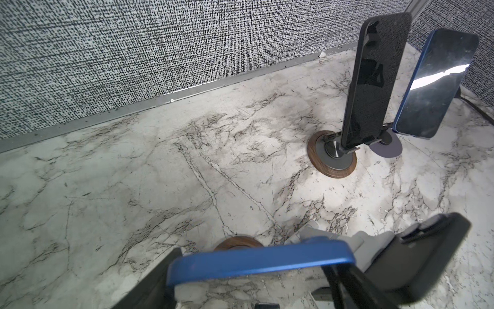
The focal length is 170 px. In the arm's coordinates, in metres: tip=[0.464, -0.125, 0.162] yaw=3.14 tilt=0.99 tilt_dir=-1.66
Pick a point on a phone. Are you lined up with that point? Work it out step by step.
Phone: pixel (450, 46)
Going straight down, the gripper lands at: (252, 258)
Error right in the picture: about 0.297 m
Error up in the picture: about 0.255 m
Picture right, in the arm's axes = (cos(yaw), sin(yaw)) = (cos(3.14), sin(3.14)) = (-1.000, 0.002)
Picture up, in the arm's axes = (-sin(yaw), cos(yaw)) = (-0.002, -1.000)
Move = error right * picture right + error up * picture up = 0.297 * (-1.000, 0.002) + 0.255 * (-0.002, -1.000) = (-0.298, -0.254) m
Target = tip + move = (0.464, -0.125) + (-0.298, -0.254) = (0.166, -0.379) m
Length of the move = sqrt((-0.298)^2 + (-0.254)^2) = 0.392 m
Lined up (within 0.02 m)? 0.392 >= 0.02, so no
